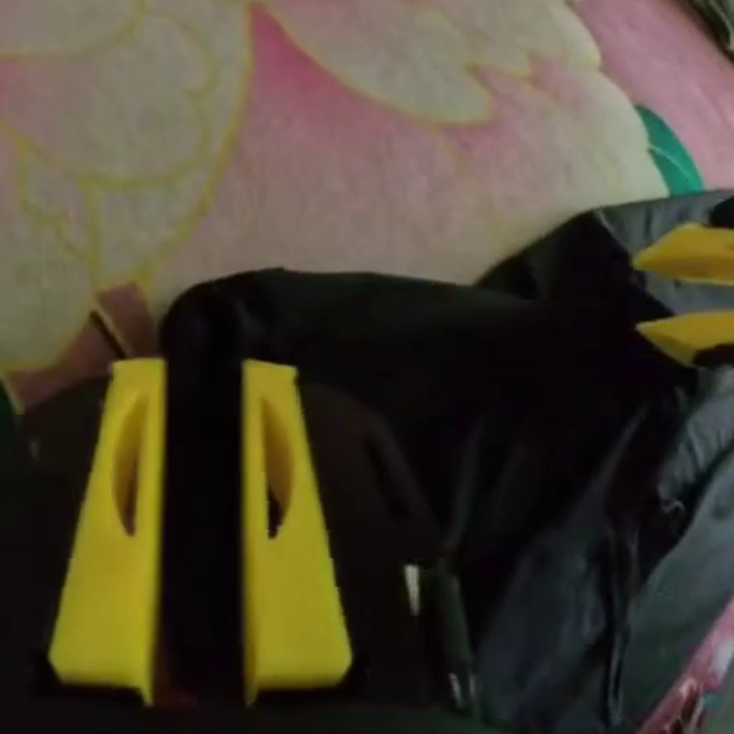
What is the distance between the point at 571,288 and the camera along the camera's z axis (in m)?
0.252

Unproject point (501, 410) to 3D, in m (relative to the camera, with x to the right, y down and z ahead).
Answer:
(0.057, 0.018, 0.215)

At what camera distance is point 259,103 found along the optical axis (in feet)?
0.666

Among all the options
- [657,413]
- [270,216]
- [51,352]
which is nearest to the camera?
[51,352]

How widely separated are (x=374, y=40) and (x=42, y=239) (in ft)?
0.654

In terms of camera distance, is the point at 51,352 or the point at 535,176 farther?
the point at 535,176

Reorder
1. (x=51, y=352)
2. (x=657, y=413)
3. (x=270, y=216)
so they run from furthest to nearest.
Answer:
(x=657, y=413) → (x=270, y=216) → (x=51, y=352)

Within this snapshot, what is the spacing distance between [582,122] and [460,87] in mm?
104

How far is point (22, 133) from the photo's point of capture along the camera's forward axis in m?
0.153

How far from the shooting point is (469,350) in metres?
0.213

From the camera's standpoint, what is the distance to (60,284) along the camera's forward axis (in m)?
0.153

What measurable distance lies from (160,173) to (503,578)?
0.704 ft

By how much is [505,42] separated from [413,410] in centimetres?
25.6

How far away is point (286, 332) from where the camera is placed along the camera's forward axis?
18.9cm

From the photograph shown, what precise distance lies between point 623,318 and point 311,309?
17.5cm

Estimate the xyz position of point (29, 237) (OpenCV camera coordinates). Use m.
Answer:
(-0.118, -0.048, 0.150)

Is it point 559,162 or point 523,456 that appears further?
point 559,162

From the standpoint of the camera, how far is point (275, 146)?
20.2cm

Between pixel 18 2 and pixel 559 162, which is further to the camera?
pixel 559 162

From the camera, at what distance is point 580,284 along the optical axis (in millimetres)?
255

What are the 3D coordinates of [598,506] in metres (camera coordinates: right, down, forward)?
(0.115, 0.065, 0.235)

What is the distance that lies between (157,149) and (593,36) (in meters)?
0.374

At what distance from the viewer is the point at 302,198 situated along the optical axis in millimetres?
204
